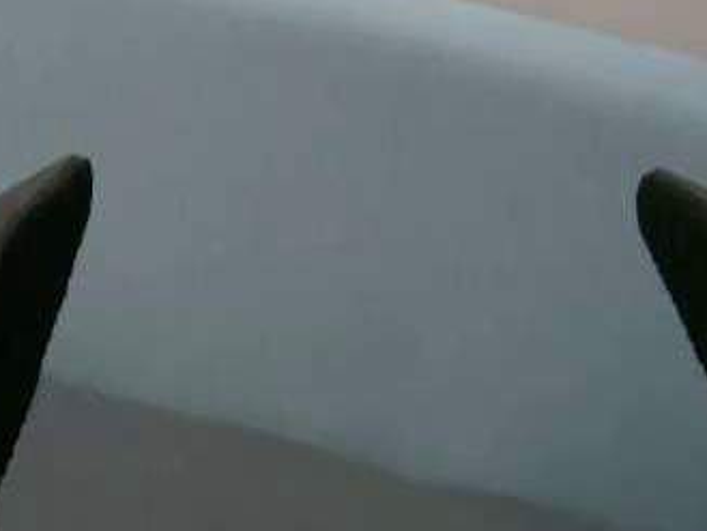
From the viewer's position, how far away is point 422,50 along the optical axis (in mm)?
350

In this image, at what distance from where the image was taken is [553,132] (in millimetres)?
358

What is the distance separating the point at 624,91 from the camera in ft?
1.15

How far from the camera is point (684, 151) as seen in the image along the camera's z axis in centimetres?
35.4

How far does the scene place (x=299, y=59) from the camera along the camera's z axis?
358 millimetres

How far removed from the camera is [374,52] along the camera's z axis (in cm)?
35.2

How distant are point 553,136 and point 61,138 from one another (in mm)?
267

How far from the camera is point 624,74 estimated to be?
0.35 m

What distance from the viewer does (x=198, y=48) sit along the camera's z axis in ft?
1.19

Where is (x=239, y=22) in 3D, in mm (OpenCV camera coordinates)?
(-60, -94, 351)

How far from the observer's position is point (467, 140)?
366 millimetres

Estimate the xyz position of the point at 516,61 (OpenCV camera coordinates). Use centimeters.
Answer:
(8.1, -7.7, 34.9)

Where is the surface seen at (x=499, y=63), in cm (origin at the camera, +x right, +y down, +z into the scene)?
(7.2, -7.6, 34.9)
